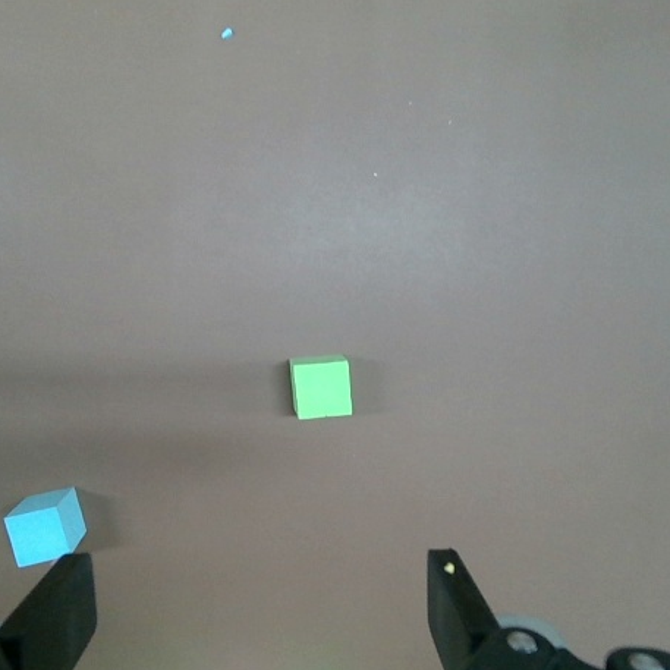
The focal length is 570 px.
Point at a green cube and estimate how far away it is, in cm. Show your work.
Location: (320, 378)
Opposite edges: (318, 356), (323, 416)
Size in pixels = √((323 − 318)² + (416 − 356)²) = 60 px
Real size ≈ 6.5 cm
Distance from the camera = focal length × real size ÷ size in pixels = 570 × 6.5 ÷ 60 = 61.8 cm
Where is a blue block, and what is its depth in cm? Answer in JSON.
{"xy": [47, 528], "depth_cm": 60.9}
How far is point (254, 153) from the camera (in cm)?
62.8
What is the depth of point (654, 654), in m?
0.096
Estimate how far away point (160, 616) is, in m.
0.693
